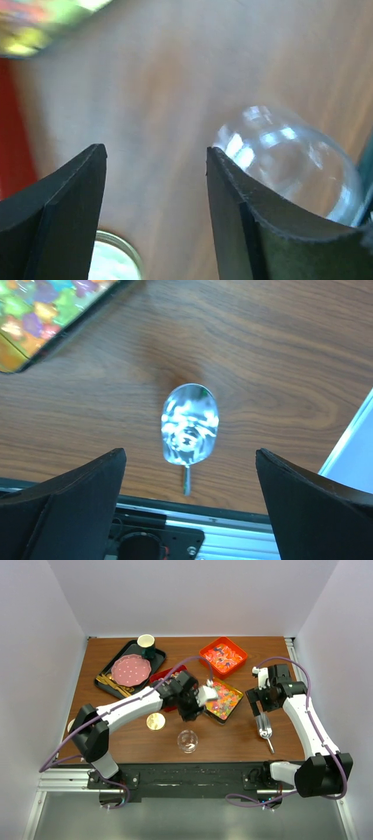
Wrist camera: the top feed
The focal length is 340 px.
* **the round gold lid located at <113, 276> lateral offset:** 0.04 meters left
